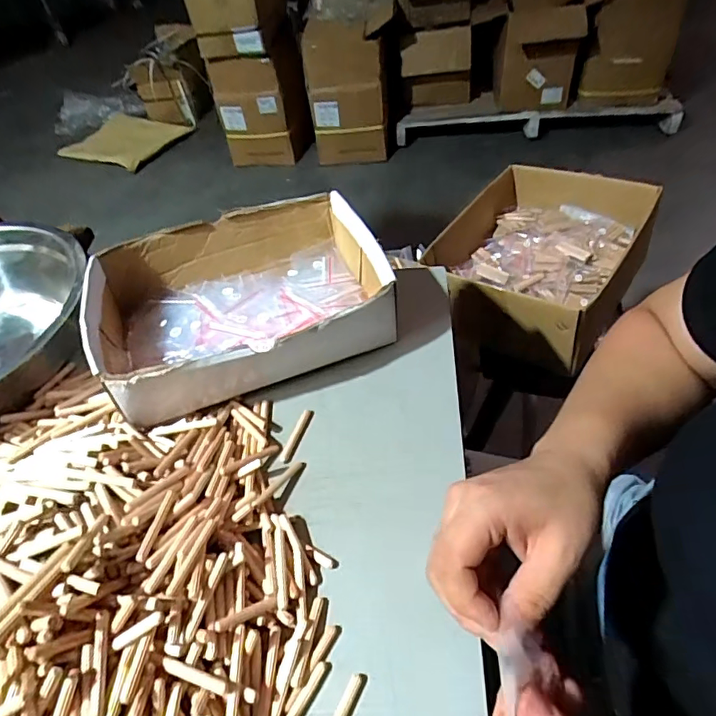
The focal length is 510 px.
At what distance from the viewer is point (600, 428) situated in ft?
1.047

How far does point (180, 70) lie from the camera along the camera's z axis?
225.9 cm

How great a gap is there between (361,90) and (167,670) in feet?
6.822

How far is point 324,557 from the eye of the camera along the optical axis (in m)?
0.336

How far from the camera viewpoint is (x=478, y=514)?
25.5 centimetres

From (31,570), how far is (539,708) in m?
0.268

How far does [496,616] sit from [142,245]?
421mm

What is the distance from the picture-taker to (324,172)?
89.50 inches

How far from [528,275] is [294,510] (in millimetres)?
556

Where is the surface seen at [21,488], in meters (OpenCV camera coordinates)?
(-0.215, 0.084, 0.327)

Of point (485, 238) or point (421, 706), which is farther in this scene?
point (485, 238)

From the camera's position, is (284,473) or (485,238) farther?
(485,238)

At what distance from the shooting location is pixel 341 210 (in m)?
0.483

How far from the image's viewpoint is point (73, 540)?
28.5 cm

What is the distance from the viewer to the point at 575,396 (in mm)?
365

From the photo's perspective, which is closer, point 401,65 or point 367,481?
point 367,481

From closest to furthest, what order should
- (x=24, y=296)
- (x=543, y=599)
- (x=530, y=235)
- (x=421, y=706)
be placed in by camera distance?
(x=543, y=599)
(x=421, y=706)
(x=24, y=296)
(x=530, y=235)

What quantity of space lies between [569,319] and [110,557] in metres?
0.539

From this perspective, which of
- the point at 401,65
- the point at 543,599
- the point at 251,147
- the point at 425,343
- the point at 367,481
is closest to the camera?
the point at 543,599

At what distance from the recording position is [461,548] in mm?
249

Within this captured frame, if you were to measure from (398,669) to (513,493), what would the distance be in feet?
0.417

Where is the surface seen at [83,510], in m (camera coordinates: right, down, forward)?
(-0.170, 0.094, 0.317)

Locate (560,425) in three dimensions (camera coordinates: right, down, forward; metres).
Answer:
(0.132, 0.044, 0.333)
